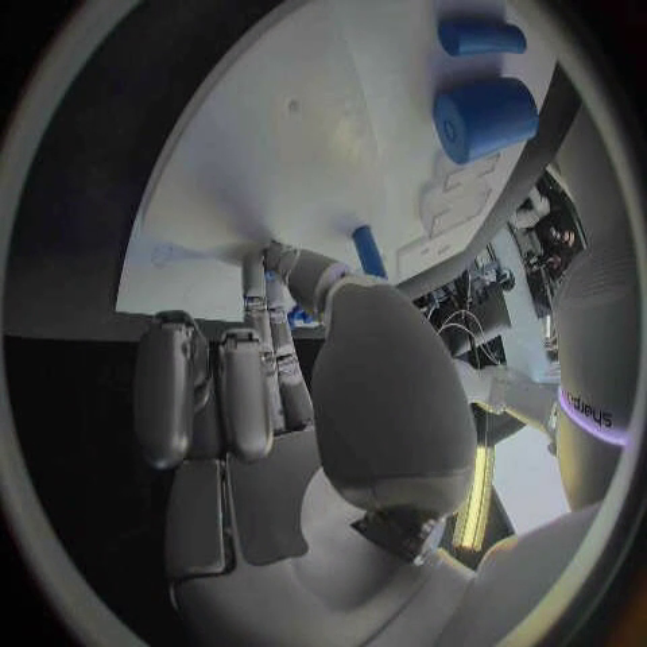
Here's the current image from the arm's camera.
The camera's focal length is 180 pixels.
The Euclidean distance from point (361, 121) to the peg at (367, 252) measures 0.07 m.
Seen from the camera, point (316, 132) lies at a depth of 0.06 m.
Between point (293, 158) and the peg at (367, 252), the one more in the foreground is point (293, 158).
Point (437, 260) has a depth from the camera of 0.30 m.
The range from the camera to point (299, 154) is 0.07 m.
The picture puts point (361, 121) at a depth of 0.06 m.
